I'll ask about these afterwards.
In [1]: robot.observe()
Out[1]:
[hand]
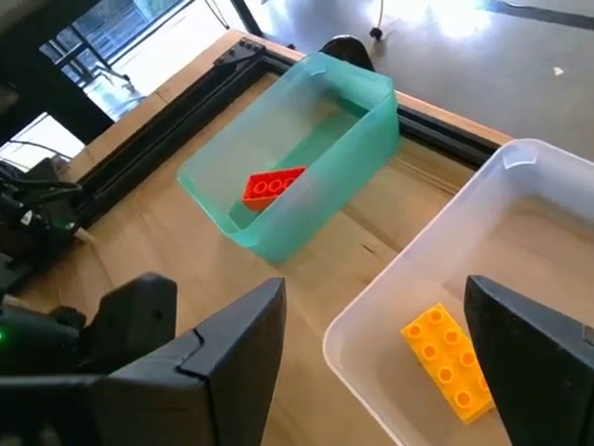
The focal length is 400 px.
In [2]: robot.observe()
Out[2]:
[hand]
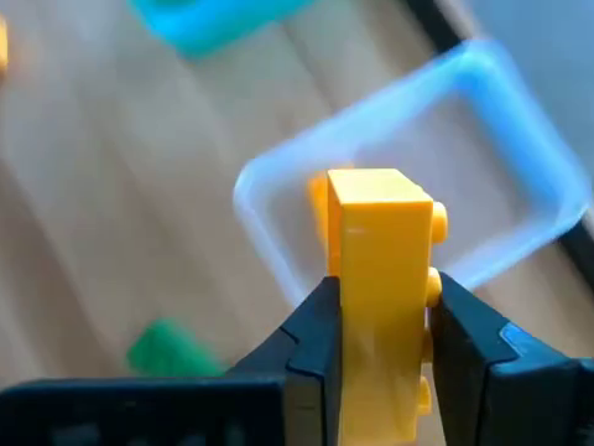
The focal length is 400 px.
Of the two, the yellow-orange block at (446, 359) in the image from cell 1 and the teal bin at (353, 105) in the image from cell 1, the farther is the teal bin.
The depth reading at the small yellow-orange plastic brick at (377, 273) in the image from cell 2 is 8.4cm.
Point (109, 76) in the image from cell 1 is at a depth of 308.0cm.
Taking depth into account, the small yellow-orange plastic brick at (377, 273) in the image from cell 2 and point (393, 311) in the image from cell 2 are 0.9cm apart.
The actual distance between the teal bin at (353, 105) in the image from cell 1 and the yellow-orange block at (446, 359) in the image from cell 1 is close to 27.0cm.
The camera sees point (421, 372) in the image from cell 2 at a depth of 8.9cm.
